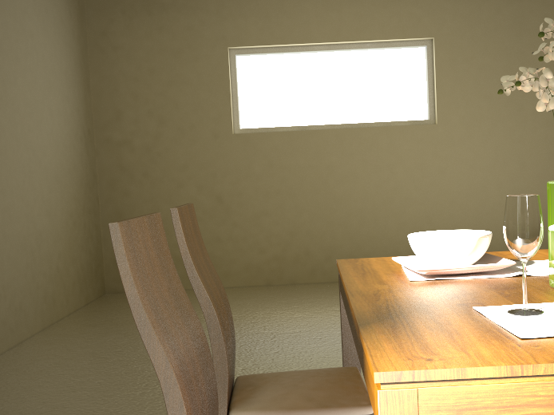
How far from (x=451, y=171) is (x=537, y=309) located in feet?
18.9

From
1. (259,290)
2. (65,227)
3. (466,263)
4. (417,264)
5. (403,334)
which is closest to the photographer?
(403,334)

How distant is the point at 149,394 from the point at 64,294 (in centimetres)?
263

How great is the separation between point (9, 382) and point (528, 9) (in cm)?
569

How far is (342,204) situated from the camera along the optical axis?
705 centimetres

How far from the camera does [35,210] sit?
5.51m

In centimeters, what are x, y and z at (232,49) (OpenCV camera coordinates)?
(-44, -157, 712)

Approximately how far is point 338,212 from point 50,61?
2.97m

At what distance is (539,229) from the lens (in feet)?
4.34

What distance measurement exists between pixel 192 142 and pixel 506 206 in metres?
5.91

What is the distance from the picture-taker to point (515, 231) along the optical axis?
4.36 feet

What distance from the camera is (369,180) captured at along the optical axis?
7.02m

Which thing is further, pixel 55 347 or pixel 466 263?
pixel 55 347

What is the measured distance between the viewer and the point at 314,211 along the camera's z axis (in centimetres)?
706

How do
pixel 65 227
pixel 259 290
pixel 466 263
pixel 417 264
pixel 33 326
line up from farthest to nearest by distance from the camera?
pixel 259 290 > pixel 65 227 > pixel 33 326 > pixel 417 264 > pixel 466 263

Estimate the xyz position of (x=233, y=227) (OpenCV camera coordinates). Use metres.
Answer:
(-0.43, 0.20, 7.11)

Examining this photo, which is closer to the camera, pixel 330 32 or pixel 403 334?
pixel 403 334

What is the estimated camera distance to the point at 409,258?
6.85 feet

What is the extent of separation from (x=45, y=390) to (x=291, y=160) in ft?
12.4

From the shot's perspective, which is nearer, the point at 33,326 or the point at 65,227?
the point at 33,326

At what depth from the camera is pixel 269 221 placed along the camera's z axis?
7.09 metres

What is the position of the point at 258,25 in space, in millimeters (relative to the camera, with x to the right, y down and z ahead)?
(-179, -1782, 7009)

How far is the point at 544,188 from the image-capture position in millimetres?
6952
